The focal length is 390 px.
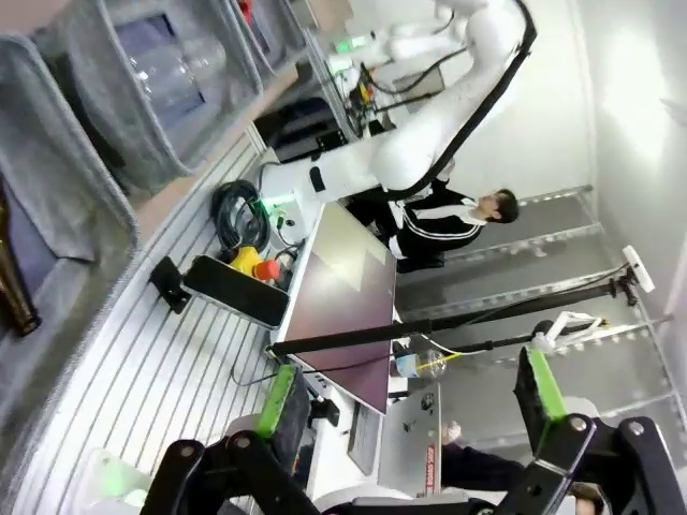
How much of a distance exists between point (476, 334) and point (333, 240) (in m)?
1.91

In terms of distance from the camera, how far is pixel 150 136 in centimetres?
29.9

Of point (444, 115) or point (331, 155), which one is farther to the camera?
point (331, 155)

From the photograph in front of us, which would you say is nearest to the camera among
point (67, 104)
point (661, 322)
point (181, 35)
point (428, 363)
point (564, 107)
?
point (67, 104)

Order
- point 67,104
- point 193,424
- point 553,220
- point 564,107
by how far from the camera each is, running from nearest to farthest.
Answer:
point 67,104
point 193,424
point 564,107
point 553,220

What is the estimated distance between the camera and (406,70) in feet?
7.12

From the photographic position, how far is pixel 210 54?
444 mm

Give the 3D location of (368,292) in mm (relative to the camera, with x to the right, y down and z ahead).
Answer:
(72, 83, 1105)

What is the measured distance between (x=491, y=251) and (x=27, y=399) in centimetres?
363.8

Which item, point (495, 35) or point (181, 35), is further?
point (495, 35)

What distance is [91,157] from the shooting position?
0.25m

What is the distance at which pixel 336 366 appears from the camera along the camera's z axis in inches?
33.84

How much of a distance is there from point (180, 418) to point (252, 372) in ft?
0.70

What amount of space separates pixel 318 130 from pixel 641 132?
2346 millimetres

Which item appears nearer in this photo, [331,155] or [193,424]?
[193,424]

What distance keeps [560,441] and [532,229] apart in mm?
3811

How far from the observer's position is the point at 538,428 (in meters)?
0.10

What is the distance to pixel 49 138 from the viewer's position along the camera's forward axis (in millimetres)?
241

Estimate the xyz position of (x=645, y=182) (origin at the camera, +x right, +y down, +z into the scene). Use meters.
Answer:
(2.266, -0.603, 2.250)

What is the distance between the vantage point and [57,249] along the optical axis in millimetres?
274

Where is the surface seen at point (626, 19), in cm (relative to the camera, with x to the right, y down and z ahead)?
(198.5, -171.0, 180.1)

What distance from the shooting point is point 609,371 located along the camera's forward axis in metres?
2.18

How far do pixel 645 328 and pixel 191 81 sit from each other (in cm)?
310.0
